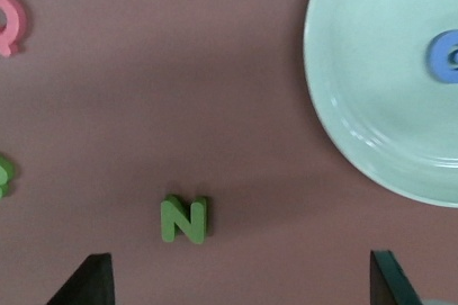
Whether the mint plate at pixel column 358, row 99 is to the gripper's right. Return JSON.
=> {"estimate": true}
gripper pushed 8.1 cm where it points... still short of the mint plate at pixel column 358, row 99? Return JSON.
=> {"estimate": true}
